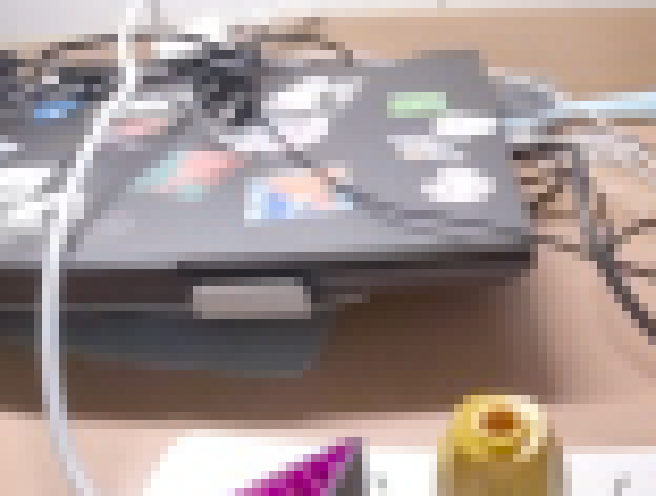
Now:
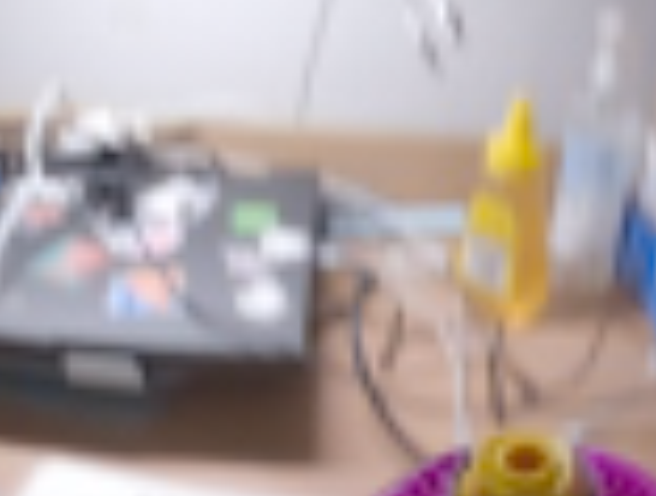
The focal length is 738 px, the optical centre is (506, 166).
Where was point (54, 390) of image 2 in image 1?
[179, 334]
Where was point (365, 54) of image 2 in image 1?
out of view
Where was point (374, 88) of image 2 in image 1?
out of view
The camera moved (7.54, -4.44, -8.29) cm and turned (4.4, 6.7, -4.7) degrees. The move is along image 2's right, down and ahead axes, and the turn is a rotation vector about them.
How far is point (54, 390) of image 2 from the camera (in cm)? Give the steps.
In image 1: (179, 334)
Lens distortion: too large to triangulate
Depth by eye: about 35.5 cm
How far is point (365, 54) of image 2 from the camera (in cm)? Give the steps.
In image 1: out of view, so can't triangulate
Depth by eye: about 75.2 cm
